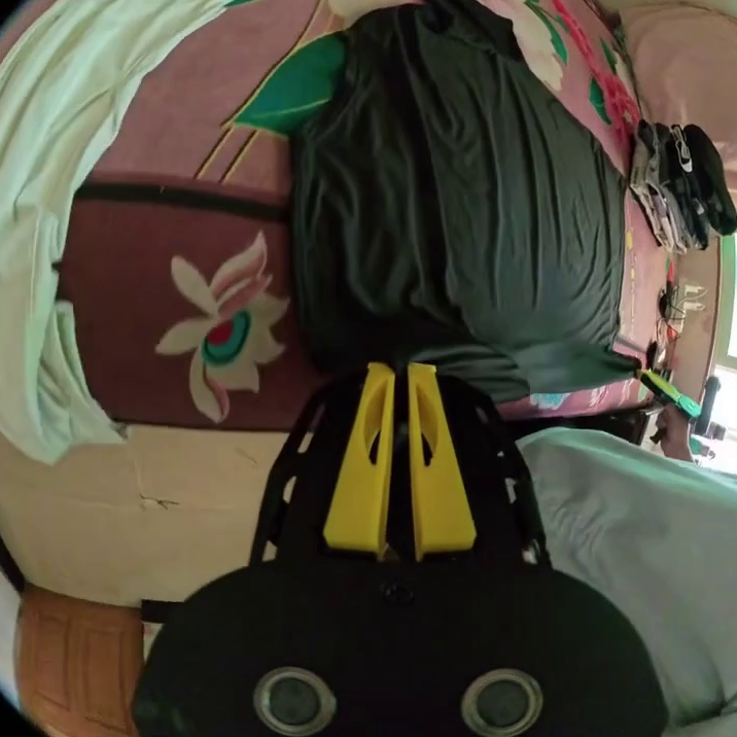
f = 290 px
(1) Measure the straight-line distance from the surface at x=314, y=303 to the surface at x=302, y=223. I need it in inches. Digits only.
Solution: 2.5
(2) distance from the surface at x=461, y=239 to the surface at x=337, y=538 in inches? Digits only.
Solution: 11.1
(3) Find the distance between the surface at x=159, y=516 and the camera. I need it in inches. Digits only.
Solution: 30.3
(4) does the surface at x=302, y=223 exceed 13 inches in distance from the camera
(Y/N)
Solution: N
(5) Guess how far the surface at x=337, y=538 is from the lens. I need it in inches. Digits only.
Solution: 2.4
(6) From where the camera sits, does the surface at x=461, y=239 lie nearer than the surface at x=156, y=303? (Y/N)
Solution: N
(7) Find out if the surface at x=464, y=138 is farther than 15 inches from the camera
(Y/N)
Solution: N
